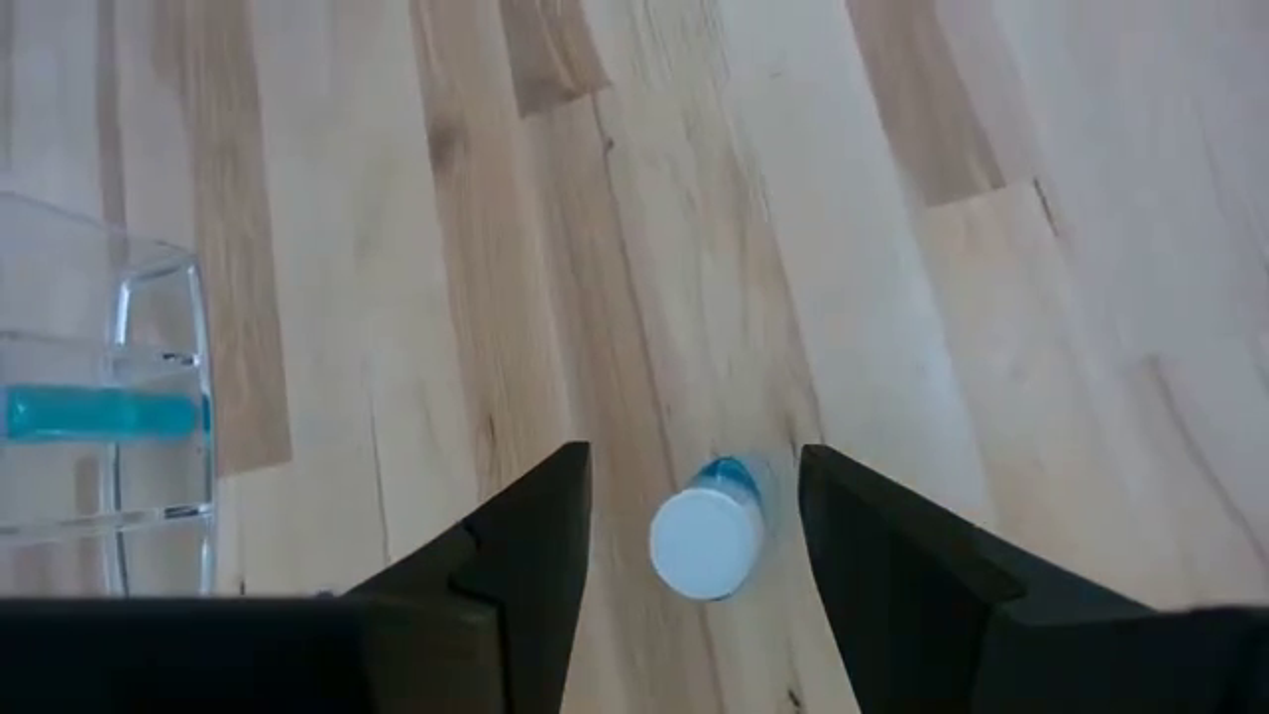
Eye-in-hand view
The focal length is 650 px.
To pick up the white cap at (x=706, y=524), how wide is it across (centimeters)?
2.3 centimeters

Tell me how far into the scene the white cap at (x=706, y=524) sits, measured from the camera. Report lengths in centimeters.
13.3 centimeters

